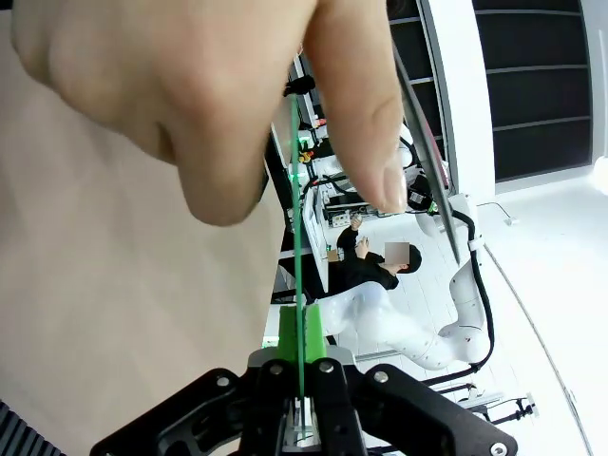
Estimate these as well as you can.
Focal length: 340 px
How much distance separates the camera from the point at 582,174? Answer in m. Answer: About 4.20 m
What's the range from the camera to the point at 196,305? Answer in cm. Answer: About 42 cm
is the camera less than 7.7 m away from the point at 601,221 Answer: Yes
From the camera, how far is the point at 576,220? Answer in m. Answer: About 3.57 m
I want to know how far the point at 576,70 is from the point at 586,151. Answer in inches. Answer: About 53 in
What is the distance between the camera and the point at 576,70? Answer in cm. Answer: About 347 cm
